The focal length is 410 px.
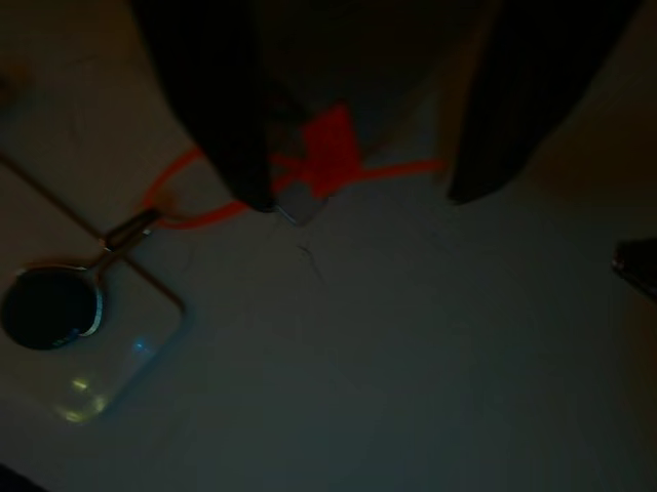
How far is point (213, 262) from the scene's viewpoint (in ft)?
0.382

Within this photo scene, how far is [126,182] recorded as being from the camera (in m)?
0.110

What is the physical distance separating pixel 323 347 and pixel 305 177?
5.2 centimetres

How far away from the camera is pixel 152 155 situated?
0.110 metres

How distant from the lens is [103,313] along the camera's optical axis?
111mm

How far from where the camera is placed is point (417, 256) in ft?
0.406

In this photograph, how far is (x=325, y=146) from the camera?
111 mm

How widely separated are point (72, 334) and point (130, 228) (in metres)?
0.032

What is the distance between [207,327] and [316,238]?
4.1 centimetres

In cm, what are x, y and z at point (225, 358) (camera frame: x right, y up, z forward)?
(-3.1, -3.1, 12.1)

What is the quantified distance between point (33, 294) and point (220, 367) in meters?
0.052

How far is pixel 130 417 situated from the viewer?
0.117 m

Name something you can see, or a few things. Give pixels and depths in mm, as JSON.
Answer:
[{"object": "orange tag", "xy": [329, 144], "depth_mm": 111}]

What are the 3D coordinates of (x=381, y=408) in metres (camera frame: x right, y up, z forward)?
(0.017, -0.050, 0.131)

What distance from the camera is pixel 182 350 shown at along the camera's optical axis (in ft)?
0.386
